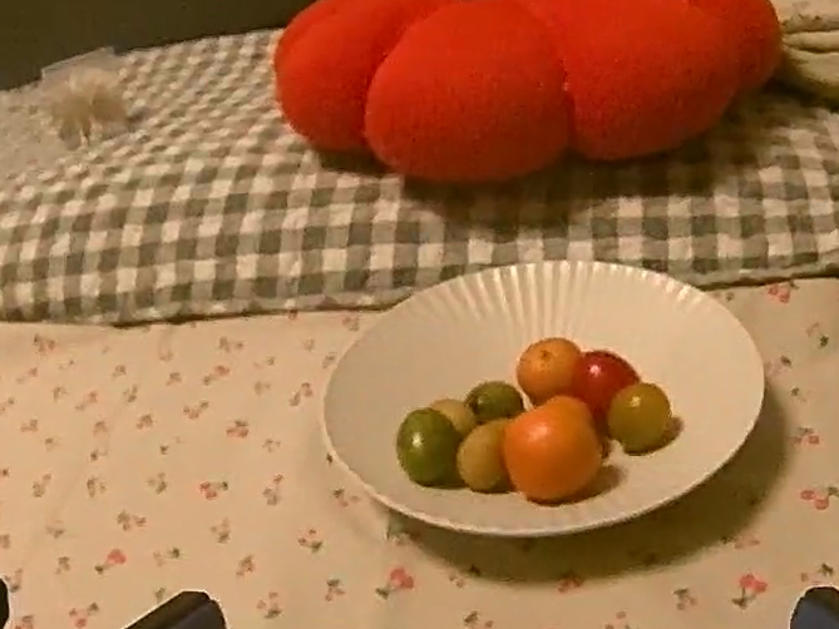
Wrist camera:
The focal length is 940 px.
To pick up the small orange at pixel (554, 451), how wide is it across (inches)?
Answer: 1.6 in
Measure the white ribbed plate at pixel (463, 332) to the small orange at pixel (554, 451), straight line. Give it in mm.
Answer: 140 mm
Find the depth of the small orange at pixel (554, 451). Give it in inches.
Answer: 15.2 in
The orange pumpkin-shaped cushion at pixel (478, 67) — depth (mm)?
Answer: 535 mm
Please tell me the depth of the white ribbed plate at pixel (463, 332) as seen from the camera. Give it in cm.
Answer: 50.8 cm
